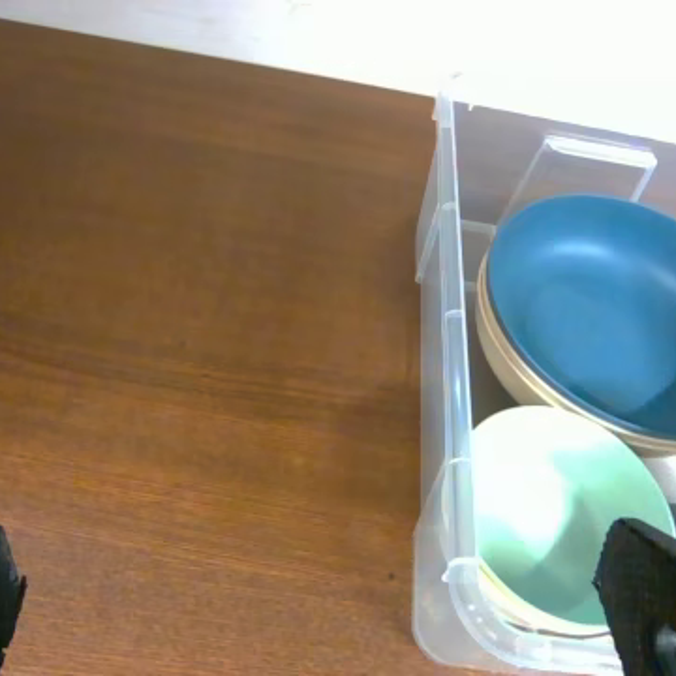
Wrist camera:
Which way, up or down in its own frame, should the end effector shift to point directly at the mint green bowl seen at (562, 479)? Down.
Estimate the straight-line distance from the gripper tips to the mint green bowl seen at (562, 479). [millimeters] 314 mm.
